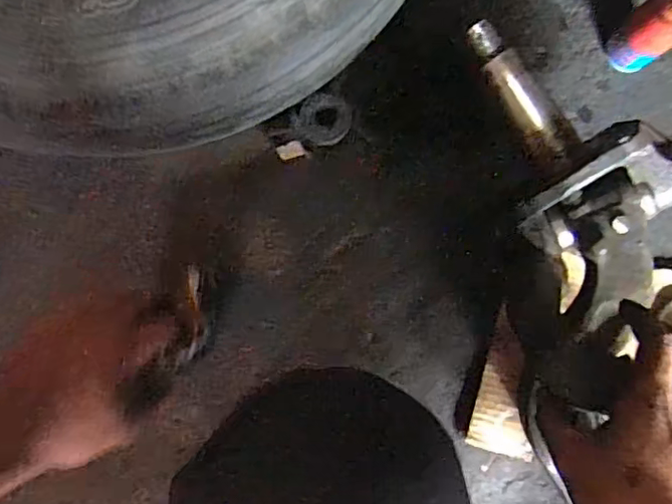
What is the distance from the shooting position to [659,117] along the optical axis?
26.02 inches

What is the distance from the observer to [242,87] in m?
0.496

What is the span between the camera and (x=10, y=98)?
47.9 centimetres

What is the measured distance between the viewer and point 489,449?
64.1 cm

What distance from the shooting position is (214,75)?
480 millimetres

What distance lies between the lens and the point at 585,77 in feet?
2.167

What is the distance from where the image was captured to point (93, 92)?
475 millimetres

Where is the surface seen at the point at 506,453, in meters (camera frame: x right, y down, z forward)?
(0.189, 0.223, 0.643)

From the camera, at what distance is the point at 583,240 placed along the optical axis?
54.0 cm

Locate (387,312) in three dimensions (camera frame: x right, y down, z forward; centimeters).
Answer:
(5.8, 6.8, 65.9)

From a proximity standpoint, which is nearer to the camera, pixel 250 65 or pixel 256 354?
pixel 250 65

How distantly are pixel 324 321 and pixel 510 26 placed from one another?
0.383 meters

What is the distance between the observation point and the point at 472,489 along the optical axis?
640 mm

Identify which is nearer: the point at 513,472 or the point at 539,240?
the point at 539,240

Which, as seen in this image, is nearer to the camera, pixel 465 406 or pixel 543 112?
pixel 543 112

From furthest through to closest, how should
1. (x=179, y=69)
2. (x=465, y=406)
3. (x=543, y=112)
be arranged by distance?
(x=465, y=406) > (x=543, y=112) > (x=179, y=69)

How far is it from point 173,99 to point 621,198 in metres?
0.394

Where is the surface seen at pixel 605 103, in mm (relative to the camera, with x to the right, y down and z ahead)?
(302, -164, 663)

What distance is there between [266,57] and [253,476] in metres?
0.317

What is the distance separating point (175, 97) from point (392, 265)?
11.62 inches

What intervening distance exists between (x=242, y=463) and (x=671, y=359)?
0.931 feet

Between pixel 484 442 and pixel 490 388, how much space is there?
0.198 ft

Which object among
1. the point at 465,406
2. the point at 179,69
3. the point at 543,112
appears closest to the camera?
the point at 179,69
